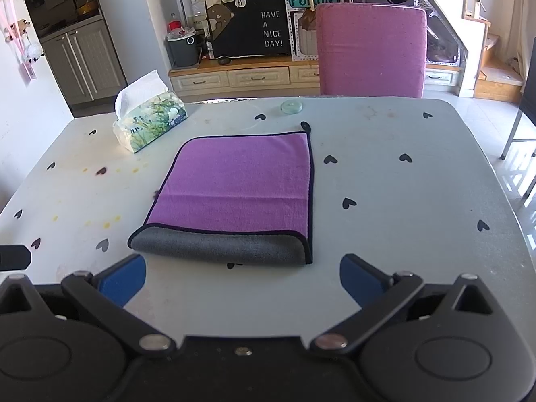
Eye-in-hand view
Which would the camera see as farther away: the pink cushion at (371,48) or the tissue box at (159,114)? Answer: The pink cushion.
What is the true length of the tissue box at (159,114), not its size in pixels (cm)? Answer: 18.3 centimetres.
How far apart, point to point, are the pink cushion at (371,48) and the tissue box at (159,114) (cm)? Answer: 156.2 centimetres.
